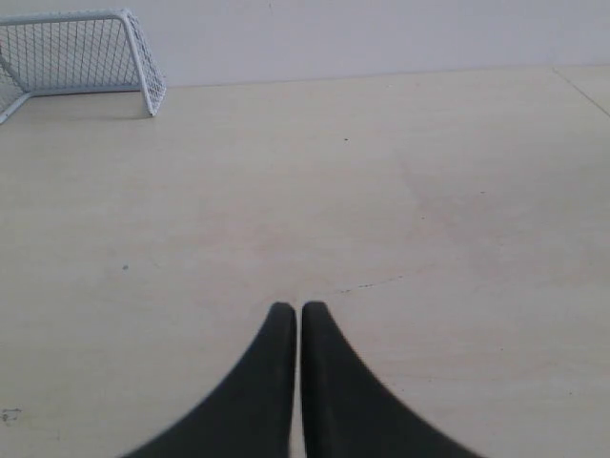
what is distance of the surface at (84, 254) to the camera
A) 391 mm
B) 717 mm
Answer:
A
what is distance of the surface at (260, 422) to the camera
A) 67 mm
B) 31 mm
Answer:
A
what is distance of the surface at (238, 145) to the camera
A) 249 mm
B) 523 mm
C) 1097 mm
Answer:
B
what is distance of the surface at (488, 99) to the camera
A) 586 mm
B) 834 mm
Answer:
A
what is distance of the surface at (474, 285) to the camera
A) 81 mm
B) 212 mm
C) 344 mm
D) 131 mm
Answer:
C
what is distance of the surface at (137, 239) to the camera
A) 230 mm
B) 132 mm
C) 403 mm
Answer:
C
